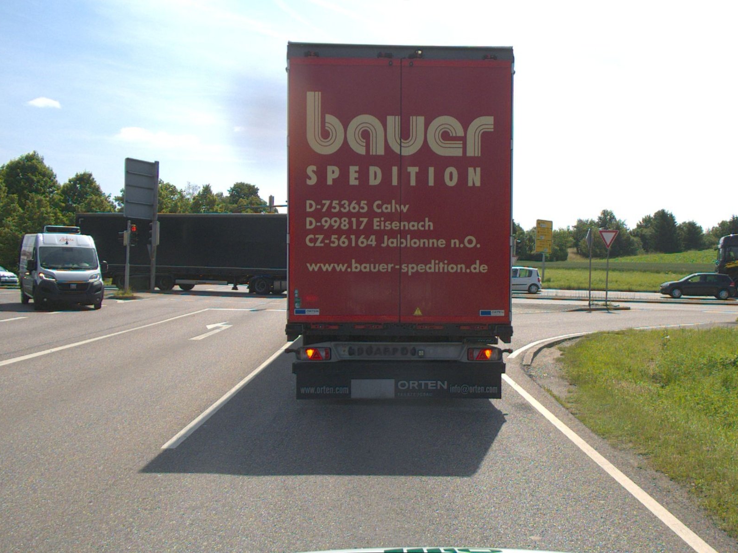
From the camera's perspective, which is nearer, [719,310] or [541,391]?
[541,391]

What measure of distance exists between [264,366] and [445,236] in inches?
175

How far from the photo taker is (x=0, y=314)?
75.5 ft

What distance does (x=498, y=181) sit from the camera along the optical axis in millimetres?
8323

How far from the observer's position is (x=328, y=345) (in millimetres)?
8468

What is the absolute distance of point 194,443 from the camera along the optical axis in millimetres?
6509

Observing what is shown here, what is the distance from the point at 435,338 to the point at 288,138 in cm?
370

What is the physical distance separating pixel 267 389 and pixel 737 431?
5.45 m

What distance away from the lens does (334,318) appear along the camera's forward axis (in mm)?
8391

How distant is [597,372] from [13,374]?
27.4 feet

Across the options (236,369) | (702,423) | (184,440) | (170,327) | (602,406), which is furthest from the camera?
(170,327)

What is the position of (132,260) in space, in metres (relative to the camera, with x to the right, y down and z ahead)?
(-12.75, -0.82, 40.89)

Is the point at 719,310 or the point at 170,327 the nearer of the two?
the point at 170,327

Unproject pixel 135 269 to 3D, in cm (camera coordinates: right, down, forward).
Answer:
(-1259, -37, 4084)

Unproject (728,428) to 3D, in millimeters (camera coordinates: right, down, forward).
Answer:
(3876, 1565, 7869)

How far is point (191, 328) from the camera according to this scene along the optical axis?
18.2 m

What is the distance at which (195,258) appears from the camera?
130 feet

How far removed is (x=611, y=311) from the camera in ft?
94.3

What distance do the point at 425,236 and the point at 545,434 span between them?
2.56 meters

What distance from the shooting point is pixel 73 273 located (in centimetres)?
2480

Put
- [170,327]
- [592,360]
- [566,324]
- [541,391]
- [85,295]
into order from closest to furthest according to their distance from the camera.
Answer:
[541,391] < [592,360] < [170,327] < [566,324] < [85,295]

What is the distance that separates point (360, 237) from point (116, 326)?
12.5 metres

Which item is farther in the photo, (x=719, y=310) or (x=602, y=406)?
(x=719, y=310)
